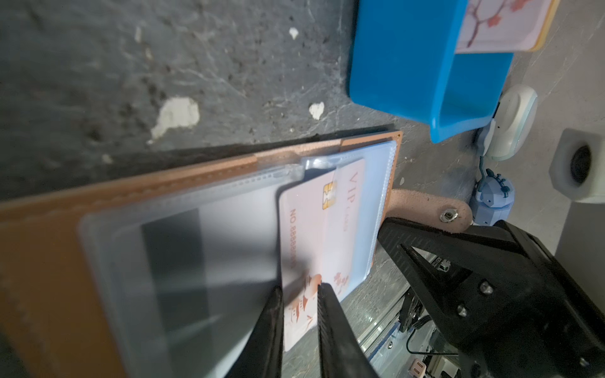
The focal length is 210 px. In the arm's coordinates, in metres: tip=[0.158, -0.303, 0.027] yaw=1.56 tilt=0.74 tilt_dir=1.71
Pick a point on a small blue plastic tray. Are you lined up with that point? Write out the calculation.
Small blue plastic tray: at (427, 84)
Where the gripper would land if it went straight down: (290, 289)
Offset right in the image ≈ 0.025 m
Offset up in the image ≈ 0.083 m
Image right, in the arm's axes = (cos(yaw), sin(yaw)) = (cos(1.56), sin(1.56)) = (0.011, 1.000)
Image up, in the arm's axes = (-sin(yaw), cos(yaw)) = (-1.000, 0.011)
Move = offset right · image right + offset up · image up = 0.025 · (0.011, 1.000) + 0.083 · (-1.000, 0.011) = (-0.083, 0.026) m
New position = tip + move = (0.158, -0.303) + (-0.083, 0.026) = (0.075, -0.277) m
Length of the move = √((-0.083)² + 0.026²) = 0.087 m
Lined up (within 0.02 m)? 0.087 ≥ 0.02, so no
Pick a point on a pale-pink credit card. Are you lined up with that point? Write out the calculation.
Pale-pink credit card: at (318, 205)
Where the gripper would land if it went straight down: (290, 289)
Offset right in the image ≈ 0.016 m
Offset up in the image ≈ 0.036 m
Image right, in the arm's axes = (cos(yaw), sin(yaw)) = (cos(1.56), sin(1.56)) = (0.011, 1.000)
Image up, in the arm's axes = (-sin(yaw), cos(yaw)) = (-1.000, 0.011)
Move = offset right · image right + offset up · image up = 0.016 · (0.011, 1.000) + 0.036 · (-1.000, 0.011) = (-0.036, 0.016) m
New position = tip + move = (0.158, -0.303) + (-0.036, 0.016) = (0.122, -0.287) m
Length of the move = √((-0.036)² + 0.016²) = 0.039 m
Lined up (within 0.02 m)? 0.039 ≥ 0.02, so no
